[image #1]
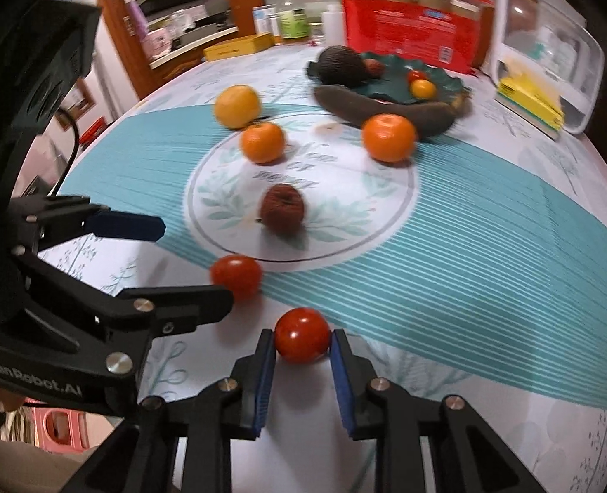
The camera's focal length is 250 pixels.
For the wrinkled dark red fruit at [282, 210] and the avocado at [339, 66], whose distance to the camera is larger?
The avocado
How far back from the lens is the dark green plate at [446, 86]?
Approx. 281 mm
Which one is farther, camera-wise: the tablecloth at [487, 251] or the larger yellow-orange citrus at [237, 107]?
The larger yellow-orange citrus
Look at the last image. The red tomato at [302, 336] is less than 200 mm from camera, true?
Yep
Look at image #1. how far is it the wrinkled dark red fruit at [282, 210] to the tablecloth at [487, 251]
Approx. 143 mm
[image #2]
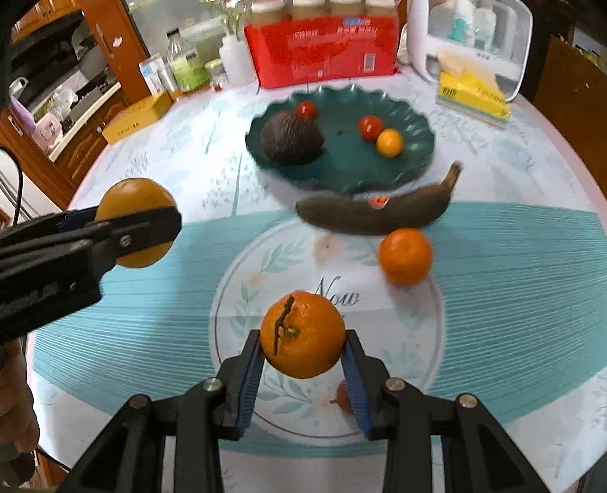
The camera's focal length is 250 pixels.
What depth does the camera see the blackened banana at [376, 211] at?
Approx. 206 mm
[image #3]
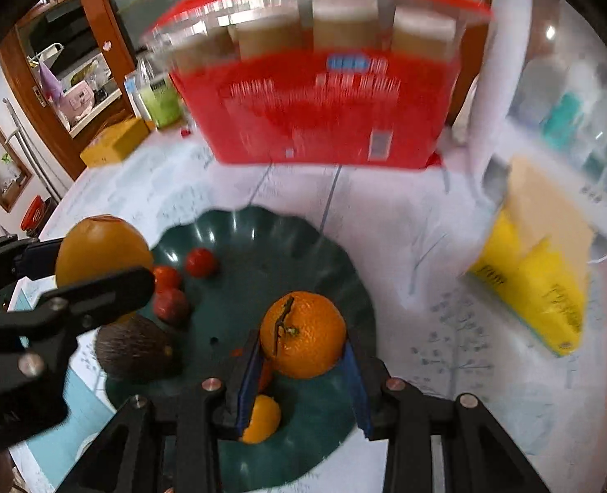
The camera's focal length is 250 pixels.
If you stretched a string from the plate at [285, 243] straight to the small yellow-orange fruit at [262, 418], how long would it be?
Approx. 138 mm
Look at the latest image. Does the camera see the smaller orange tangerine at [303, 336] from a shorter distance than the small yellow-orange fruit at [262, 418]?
Yep
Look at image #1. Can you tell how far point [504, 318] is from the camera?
Approx. 116 mm
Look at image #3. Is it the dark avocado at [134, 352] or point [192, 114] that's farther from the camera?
Point [192, 114]
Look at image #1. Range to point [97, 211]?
Approx. 117 mm
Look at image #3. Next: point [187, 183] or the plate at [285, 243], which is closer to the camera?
The plate at [285, 243]
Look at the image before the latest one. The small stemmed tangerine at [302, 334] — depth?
Approx. 99 mm
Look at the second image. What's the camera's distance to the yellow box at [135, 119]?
Approx. 443 mm
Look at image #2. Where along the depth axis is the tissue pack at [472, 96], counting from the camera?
Approx. 293 mm
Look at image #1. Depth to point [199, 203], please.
Approx. 196 mm
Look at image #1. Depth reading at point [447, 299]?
Approx. 129 mm
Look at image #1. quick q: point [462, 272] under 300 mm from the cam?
Yep
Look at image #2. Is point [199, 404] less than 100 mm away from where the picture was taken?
Yep
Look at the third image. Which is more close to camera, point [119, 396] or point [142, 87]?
Point [119, 396]
